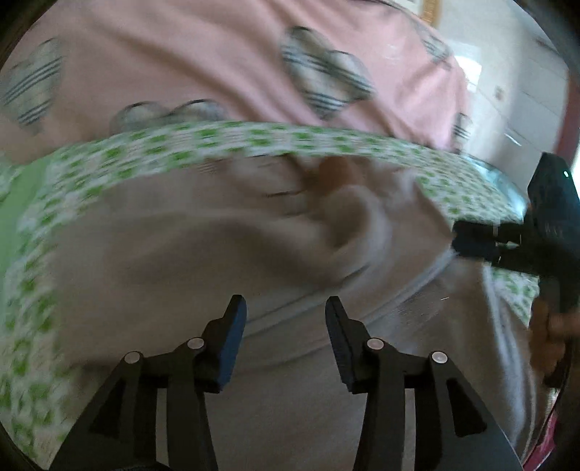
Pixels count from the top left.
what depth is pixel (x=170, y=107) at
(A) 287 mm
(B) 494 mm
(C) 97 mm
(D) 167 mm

A

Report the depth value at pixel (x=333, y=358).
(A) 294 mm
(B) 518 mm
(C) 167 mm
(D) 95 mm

C

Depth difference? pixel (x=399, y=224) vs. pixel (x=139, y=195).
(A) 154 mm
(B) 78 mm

B

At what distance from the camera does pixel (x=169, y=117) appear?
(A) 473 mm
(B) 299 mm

B

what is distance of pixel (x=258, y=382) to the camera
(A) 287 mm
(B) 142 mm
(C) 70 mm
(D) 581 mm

B

